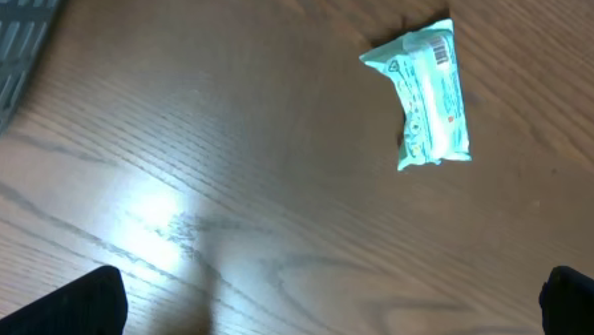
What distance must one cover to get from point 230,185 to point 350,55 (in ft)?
0.504

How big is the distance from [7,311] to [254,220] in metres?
0.222

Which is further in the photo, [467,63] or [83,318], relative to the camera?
[467,63]

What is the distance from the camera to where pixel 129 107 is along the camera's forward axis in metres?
0.358

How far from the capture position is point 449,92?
1.140 ft

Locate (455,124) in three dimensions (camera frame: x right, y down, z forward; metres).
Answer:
(0.135, -0.037, 0.356)

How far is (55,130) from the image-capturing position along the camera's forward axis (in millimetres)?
356

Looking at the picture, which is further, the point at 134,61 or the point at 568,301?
the point at 134,61

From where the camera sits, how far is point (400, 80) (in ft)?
1.119

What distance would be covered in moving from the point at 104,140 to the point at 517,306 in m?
0.439

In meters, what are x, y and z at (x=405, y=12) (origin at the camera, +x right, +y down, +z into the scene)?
(0.095, -0.135, 0.361)

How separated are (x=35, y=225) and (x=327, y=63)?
27.8 centimetres

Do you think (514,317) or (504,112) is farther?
(514,317)

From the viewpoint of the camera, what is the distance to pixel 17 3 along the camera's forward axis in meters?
0.247

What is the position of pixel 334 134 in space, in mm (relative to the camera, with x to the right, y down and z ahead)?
(34, -29, 383)

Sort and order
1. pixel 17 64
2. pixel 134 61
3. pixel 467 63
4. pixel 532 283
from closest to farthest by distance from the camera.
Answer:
pixel 17 64, pixel 134 61, pixel 467 63, pixel 532 283

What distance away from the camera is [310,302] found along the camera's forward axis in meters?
0.423

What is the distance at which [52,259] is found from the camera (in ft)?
1.260

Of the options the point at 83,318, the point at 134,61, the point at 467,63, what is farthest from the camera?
the point at 467,63

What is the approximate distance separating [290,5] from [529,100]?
0.799 feet

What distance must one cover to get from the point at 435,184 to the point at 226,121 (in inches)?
7.98

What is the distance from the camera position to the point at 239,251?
0.401m

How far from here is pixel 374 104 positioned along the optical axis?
0.379 meters
